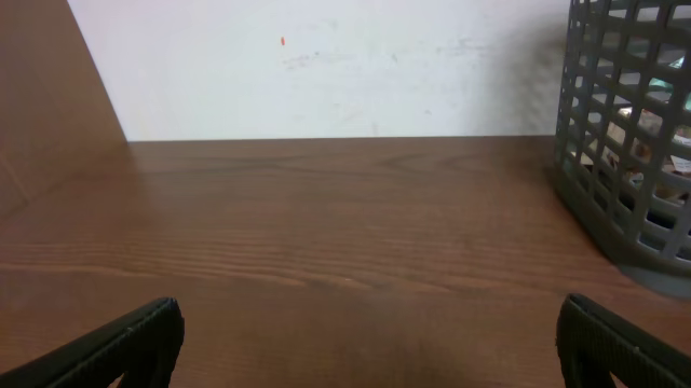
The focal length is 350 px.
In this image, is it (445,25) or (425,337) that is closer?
(425,337)

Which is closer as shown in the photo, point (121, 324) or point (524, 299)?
point (121, 324)

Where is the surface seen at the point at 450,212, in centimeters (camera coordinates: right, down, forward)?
(12.0, 2.2, 41.3)

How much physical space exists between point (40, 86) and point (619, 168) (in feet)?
2.485

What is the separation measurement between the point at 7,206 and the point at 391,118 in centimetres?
58.4

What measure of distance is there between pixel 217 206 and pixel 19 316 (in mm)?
217

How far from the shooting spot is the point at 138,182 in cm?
54.1

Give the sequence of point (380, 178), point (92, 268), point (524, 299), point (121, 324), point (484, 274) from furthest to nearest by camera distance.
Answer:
point (380, 178), point (92, 268), point (484, 274), point (524, 299), point (121, 324)

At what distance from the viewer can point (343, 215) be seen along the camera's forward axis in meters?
0.425

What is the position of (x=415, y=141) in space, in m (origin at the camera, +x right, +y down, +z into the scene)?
(0.112, -0.090, 0.594)

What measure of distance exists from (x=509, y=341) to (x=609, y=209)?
0.155m

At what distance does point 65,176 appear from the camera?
0.571 meters

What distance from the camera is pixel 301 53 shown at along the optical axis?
1.860 feet

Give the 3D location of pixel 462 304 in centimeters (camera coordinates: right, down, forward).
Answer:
(9.7, 9.4, 29.9)

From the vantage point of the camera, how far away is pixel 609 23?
0.285 m

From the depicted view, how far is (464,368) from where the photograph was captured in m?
0.251

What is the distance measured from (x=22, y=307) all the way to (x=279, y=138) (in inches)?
16.68

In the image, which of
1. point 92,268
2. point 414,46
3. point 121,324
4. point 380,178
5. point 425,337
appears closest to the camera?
point 121,324

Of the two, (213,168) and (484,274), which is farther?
(213,168)

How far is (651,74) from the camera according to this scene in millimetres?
242

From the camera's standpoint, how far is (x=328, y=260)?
359mm

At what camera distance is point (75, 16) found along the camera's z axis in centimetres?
58.9

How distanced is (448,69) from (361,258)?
0.353m
